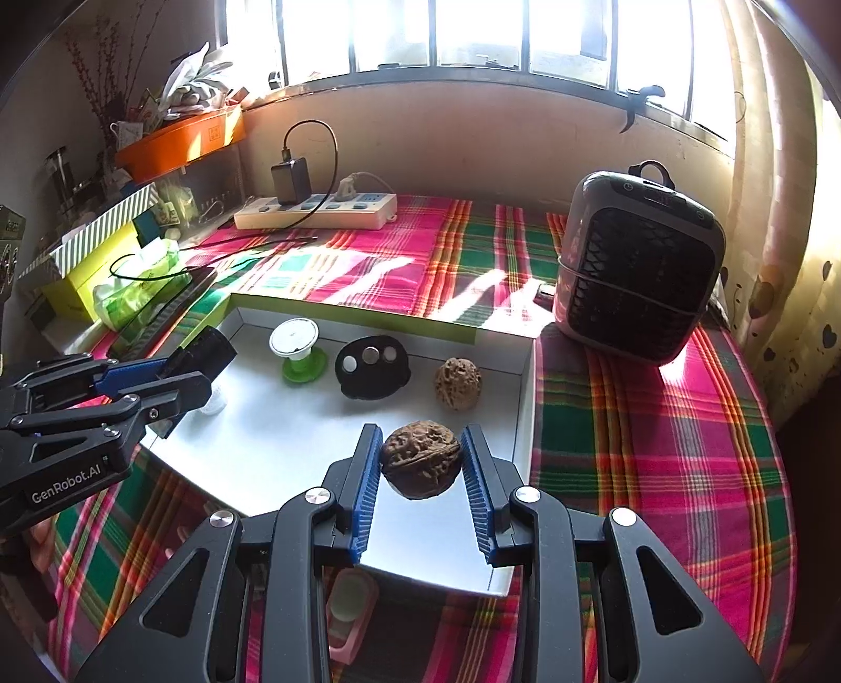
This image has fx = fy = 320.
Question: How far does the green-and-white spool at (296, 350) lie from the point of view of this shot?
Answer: It's 19.1 centimetres away.

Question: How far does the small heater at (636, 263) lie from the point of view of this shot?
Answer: It's 16.5 centimetres away.

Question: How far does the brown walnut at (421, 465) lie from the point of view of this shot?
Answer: It's 10.5 centimetres away.

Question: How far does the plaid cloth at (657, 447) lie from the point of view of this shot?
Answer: It's 16.6 centimetres away.

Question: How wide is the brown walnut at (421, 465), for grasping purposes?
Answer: 2.9 centimetres

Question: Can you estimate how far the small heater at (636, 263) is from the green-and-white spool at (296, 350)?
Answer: Straight line: 22.2 centimetres.

